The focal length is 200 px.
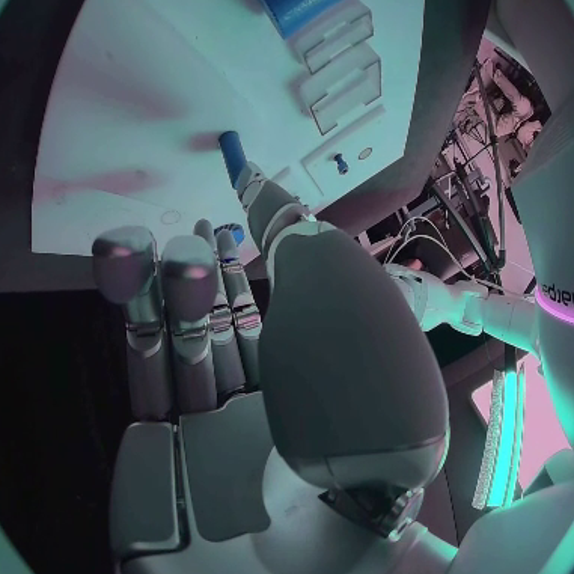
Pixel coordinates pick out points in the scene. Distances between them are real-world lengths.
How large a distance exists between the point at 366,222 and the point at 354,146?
44.2 cm

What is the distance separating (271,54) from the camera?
10.1cm

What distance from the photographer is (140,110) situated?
8.9cm

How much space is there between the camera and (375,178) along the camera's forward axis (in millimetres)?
360

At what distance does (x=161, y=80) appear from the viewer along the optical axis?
0.270ft

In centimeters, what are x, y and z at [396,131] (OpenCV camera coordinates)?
(16.3, -17.9, 23.7)

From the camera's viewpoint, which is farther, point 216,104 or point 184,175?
point 184,175

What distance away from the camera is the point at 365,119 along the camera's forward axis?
0.190m

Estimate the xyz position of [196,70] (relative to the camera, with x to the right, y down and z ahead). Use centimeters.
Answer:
(-5.6, -10.6, 8.8)

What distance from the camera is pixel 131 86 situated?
7.4 centimetres

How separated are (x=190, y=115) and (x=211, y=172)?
0.206ft

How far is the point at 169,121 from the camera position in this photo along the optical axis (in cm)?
10.8

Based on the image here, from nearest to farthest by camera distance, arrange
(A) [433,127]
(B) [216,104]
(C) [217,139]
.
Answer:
(B) [216,104] → (C) [217,139] → (A) [433,127]

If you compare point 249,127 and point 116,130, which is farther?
point 249,127

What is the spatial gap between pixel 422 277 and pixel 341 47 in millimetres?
392

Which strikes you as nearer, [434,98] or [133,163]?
[133,163]

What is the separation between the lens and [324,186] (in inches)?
11.40

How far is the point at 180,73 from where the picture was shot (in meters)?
0.085

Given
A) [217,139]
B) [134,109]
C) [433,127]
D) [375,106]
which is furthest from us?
[433,127]

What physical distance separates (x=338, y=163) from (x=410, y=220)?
1.290 metres

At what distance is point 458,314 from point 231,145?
56.6cm

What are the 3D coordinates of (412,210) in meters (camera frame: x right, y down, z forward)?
(0.922, -0.438, 1.282)

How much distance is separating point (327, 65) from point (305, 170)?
128 millimetres
